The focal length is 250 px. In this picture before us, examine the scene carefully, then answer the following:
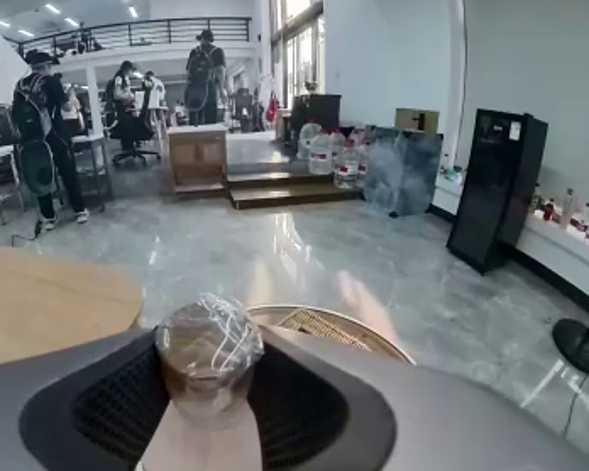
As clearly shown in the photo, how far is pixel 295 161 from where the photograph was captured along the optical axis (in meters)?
3.42

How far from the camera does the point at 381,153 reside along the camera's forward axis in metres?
2.74

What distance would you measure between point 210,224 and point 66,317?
175.3 cm

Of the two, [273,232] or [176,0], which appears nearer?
[273,232]

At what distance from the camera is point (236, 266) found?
1.73 metres

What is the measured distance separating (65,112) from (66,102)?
14.1 centimetres

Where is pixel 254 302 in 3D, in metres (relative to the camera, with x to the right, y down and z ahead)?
(-0.213, 0.384, 1.449)

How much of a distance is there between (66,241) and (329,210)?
2.57m

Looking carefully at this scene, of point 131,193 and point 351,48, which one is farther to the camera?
point 351,48

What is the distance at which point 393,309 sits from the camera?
60.54 inches

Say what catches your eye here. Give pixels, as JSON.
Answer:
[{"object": "small container", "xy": [209, 414]}]

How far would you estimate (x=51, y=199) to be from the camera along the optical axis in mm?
1712

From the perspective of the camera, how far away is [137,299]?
0.68m

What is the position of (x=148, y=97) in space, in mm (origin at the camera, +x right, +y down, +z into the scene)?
(-1928, -1932, 2816)

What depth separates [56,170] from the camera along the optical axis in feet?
5.11

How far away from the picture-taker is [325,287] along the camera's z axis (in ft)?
5.43

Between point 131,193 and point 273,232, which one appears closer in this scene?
point 273,232

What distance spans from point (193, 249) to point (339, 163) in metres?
2.09
